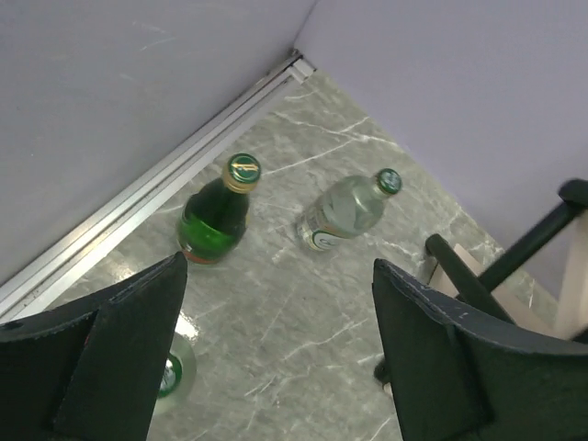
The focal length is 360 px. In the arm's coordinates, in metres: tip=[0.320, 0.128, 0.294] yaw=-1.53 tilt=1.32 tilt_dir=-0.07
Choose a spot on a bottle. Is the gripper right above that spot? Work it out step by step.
Bottle: at (350, 207)
Where the gripper would land: (181, 334)
Gap right in the picture ≈ 0.137 m
Gap up in the picture ≈ 0.124 m
Picture right, in the arm's axes = (cos(yaw), sin(yaw)) = (cos(-1.53), sin(-1.53)) = (0.041, -0.999)
Picture up, in the arm's axes = (-sin(yaw), cos(yaw)) = (0.999, 0.041)
Move = gap right * picture right + gap up * picture up = 0.137 * (0.041, -0.999) + 0.124 * (0.999, 0.041) = (0.129, -0.132) m
New position = tip + move = (0.320, 0.128) + (0.129, -0.132) = (0.449, -0.004) m
Length of the move = sqrt(0.129^2 + (-0.132)^2) = 0.185 m
Lined up (within 0.02 m)? 0.185 >= 0.02, so no
